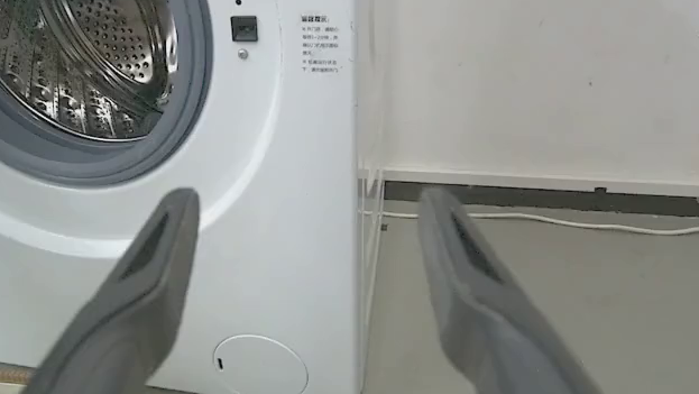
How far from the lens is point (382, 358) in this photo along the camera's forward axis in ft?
2.579

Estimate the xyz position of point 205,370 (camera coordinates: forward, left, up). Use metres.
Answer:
(0.661, 0.174, -0.210)

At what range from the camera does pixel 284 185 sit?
0.509 m

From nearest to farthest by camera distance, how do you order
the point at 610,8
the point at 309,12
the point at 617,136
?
1. the point at 309,12
2. the point at 610,8
3. the point at 617,136

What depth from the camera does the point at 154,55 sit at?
856 mm

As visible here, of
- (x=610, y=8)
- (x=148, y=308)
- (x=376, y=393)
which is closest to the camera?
(x=148, y=308)

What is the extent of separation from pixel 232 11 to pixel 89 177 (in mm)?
250

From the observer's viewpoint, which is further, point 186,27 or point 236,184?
point 236,184

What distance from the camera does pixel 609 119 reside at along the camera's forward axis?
3.283 feet

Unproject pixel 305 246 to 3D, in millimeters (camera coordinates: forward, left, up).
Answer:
(542, 44, -48)

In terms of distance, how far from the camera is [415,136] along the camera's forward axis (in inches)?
41.73

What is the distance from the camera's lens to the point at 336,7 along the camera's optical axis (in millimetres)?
422

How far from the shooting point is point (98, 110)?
2.731ft

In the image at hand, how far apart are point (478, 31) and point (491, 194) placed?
0.315 m

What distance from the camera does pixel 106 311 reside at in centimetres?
8.0

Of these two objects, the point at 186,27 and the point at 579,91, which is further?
the point at 579,91

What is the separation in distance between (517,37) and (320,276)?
609mm

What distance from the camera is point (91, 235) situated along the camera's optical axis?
1.949 ft

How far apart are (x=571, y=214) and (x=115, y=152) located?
33.20 inches

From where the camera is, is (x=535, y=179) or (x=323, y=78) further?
(x=535, y=179)

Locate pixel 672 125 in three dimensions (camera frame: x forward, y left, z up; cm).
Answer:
(99.2, -55.2, 12.5)

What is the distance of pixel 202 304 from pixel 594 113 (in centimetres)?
75.5

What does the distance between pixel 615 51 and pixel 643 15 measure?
66 mm
